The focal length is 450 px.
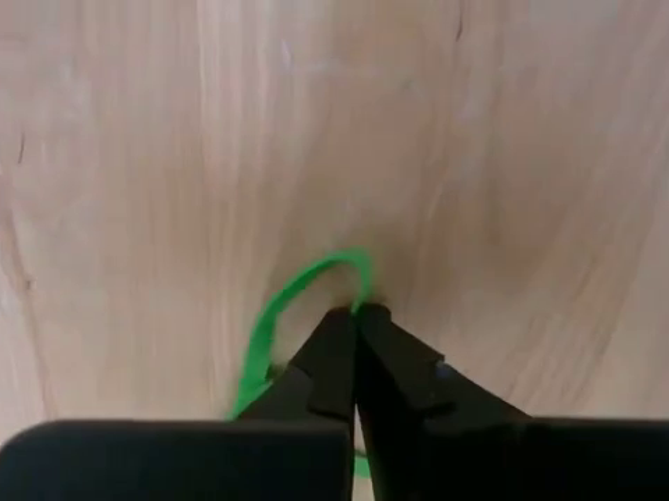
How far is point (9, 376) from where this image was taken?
0.111 m

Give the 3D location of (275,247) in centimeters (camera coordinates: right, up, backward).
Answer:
(-1.3, 0.1, -9.7)

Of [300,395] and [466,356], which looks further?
[466,356]

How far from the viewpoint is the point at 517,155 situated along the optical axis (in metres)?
0.089

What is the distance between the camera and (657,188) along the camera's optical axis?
0.091 m

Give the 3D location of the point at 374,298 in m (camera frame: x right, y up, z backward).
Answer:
(0.009, -0.011, -0.100)

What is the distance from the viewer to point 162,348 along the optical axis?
106 millimetres

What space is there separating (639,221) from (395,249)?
1.91 inches

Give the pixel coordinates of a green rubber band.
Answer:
(276, 309)

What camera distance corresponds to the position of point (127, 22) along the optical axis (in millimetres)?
83

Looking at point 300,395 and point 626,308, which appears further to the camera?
point 626,308

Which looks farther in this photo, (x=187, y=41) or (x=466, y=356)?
(x=466, y=356)

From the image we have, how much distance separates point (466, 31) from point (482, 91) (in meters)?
0.011

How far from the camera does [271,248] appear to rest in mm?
97

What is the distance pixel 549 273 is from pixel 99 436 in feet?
0.296

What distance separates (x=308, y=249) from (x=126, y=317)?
0.155 ft

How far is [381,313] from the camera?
0.321 ft

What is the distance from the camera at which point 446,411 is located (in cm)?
6.0
